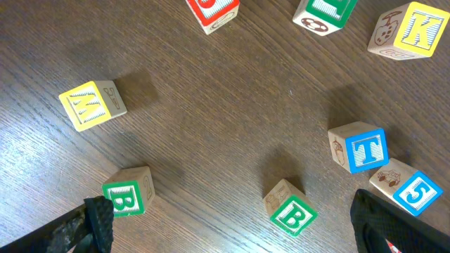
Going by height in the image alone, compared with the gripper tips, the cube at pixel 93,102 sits higher.
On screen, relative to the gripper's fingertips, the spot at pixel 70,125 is higher.
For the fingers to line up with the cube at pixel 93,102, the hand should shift 10 cm left.
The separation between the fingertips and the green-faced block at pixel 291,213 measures 11 cm.
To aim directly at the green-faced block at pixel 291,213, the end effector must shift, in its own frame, down.
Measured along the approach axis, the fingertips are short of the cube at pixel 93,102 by 9 cm.
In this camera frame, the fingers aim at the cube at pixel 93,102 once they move up.
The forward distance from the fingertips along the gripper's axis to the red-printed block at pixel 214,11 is 10 cm.
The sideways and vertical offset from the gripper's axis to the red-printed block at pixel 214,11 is 1 cm left and 7 cm up.
